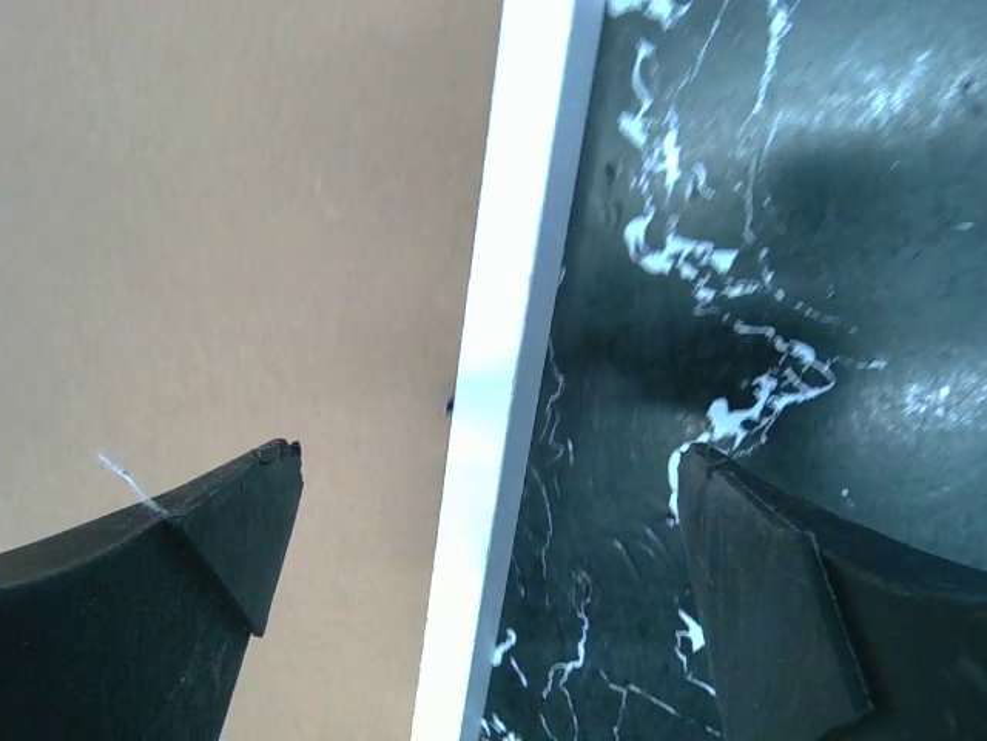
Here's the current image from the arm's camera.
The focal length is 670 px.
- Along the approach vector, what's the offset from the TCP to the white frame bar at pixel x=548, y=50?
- 8.9 cm.
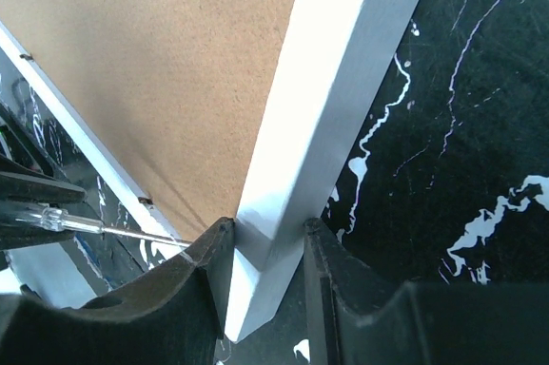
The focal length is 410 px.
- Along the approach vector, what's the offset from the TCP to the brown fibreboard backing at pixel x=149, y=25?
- 6.9 cm.
